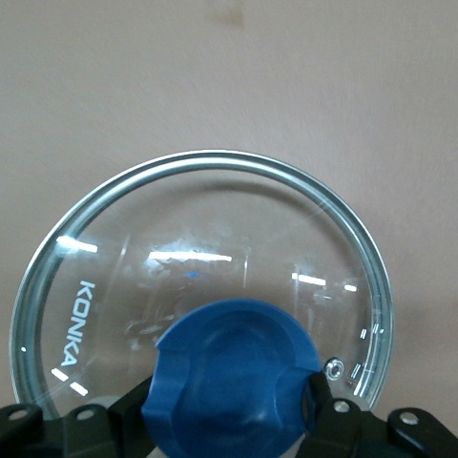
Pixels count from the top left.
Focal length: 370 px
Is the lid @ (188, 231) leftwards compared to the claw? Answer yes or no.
yes
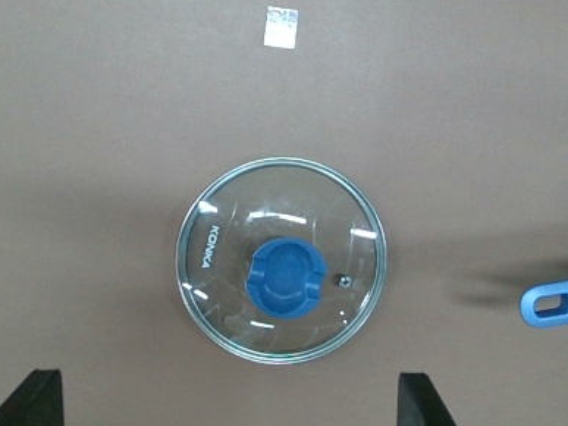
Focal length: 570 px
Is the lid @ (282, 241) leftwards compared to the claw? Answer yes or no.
no
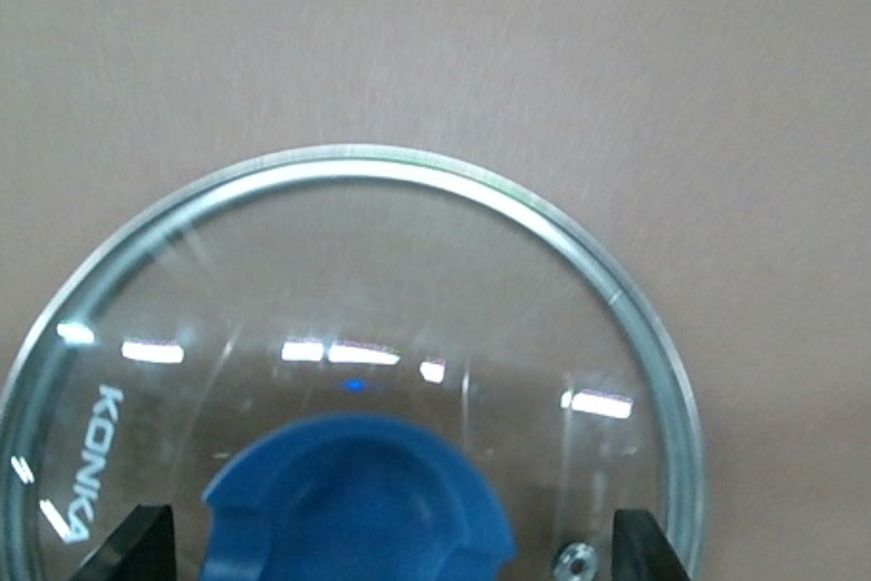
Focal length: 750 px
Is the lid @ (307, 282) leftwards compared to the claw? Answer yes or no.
yes
